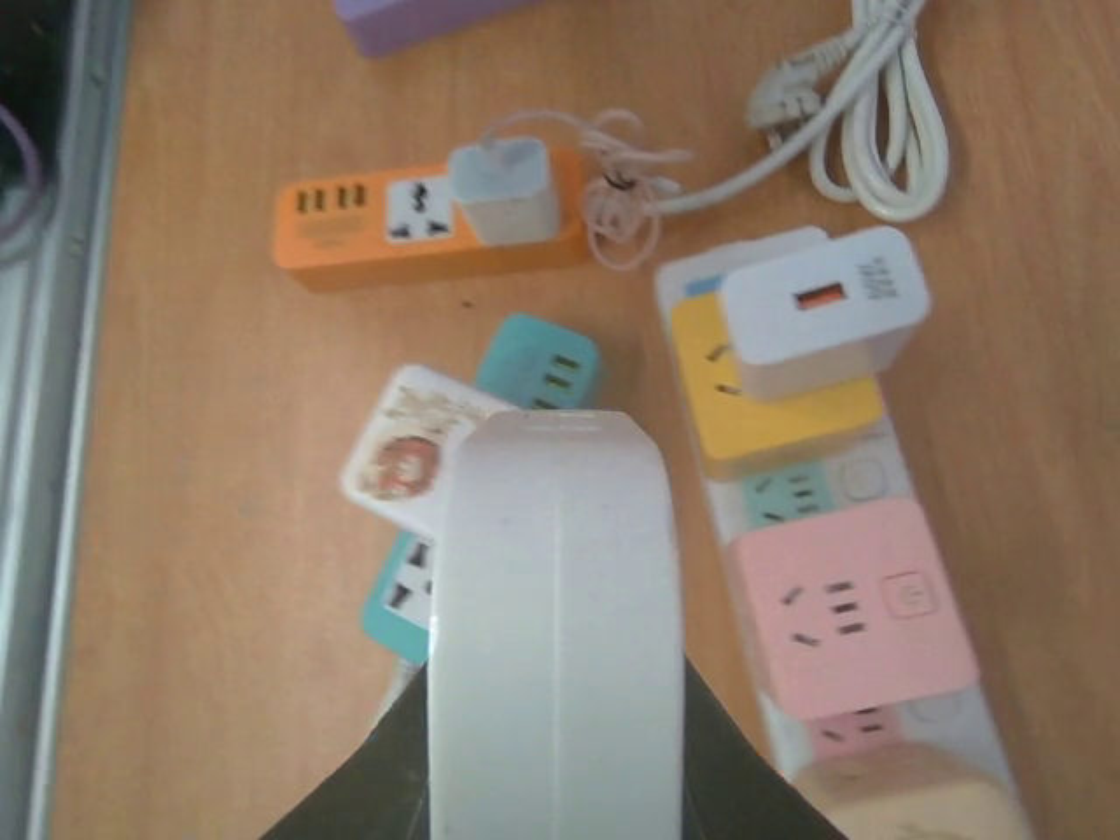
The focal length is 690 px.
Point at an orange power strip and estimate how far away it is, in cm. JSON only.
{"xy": [378, 228], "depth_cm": 34.1}
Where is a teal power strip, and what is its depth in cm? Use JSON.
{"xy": [538, 366], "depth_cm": 31.0}
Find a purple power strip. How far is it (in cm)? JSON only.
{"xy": [382, 27], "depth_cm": 38.5}
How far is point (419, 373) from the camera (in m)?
0.253
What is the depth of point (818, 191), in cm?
33.9
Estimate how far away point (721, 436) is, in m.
0.231
